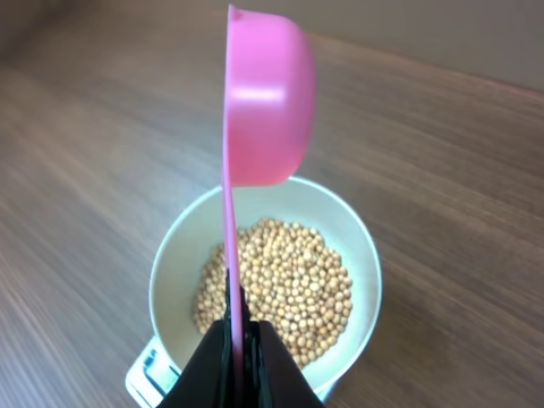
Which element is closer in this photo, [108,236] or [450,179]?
[450,179]

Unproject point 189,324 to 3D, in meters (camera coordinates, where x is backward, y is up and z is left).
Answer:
(-0.297, -0.099, 0.068)

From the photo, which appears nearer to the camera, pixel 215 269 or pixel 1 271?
pixel 215 269

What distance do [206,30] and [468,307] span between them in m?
0.530

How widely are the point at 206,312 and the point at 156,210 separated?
17.7 cm

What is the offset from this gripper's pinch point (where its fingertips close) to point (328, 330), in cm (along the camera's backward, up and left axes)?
(-19.3, -6.3, -5.0)

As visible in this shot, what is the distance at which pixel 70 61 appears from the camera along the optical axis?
63.6cm

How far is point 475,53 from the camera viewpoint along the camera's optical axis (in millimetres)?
414

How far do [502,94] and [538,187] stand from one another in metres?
0.116

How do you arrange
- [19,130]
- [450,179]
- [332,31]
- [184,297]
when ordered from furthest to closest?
[19,130], [332,31], [450,179], [184,297]

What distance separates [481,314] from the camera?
0.316 m

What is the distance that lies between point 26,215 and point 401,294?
1.575 ft

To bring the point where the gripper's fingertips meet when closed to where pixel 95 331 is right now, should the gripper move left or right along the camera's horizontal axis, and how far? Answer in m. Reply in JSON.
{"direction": "left", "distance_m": 0.181}

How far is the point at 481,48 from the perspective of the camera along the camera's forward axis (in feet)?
1.329

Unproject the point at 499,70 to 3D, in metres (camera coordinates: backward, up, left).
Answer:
(-0.414, 0.144, -0.244)

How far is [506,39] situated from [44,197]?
0.582 m

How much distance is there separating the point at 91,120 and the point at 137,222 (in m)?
0.220

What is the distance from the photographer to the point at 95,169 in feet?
1.615

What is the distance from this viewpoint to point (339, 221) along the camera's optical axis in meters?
0.289

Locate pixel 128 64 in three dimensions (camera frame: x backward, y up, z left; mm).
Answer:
(-593, 233, 239)

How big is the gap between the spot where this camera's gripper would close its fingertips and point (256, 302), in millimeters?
206

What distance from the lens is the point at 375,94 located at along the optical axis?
450 millimetres

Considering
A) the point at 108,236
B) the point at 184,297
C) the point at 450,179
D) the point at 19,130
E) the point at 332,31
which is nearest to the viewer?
the point at 184,297

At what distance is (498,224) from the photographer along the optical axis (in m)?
0.348

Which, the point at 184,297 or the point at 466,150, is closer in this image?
the point at 184,297

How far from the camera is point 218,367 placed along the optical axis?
0.067 metres

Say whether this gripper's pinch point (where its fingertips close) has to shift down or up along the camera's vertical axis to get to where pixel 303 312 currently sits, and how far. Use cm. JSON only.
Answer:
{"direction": "down", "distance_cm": 5.0}
